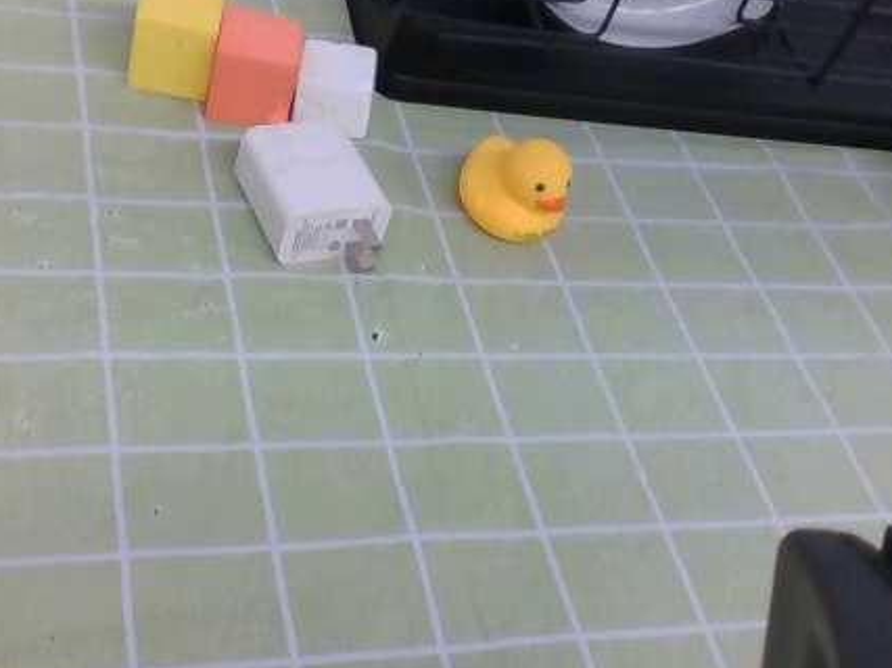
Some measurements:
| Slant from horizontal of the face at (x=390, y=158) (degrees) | 0 |
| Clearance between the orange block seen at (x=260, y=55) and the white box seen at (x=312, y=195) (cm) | 3 |
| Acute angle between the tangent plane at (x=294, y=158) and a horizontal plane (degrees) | 3 |
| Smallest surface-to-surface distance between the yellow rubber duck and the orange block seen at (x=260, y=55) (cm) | 8 |
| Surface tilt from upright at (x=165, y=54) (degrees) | 3 |
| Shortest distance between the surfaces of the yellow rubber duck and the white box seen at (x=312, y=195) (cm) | 5 |
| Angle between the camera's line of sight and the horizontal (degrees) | 45 |
